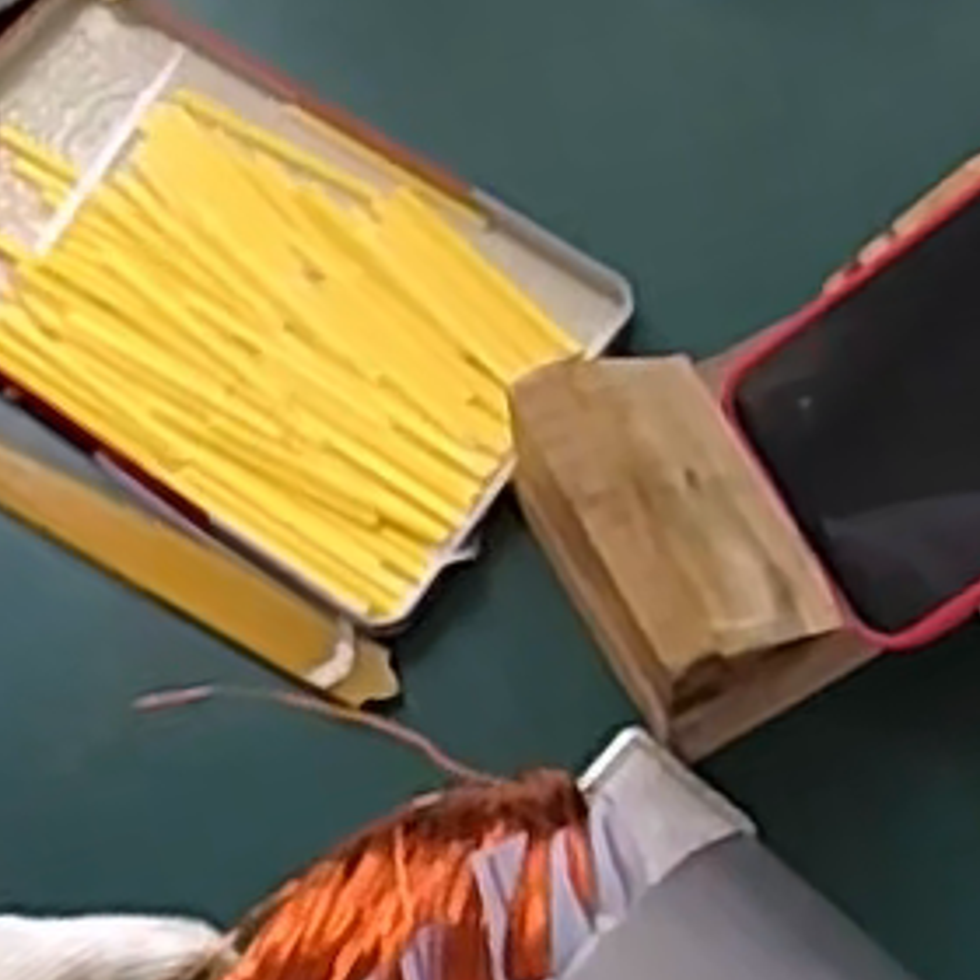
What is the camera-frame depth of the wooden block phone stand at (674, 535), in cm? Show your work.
Edges: (562, 365), (781, 715)
Physical span parallel to the image plane ≈ 9.9 cm
Apparent span = sqrt((781 - 562)^2 + (715 - 365)^2) = 413 px
Focal length ≈ 2060 px
Distance from the camera = focal length * physical span / apparent span = 2060 * 9.9 / 413 = 49.4 cm
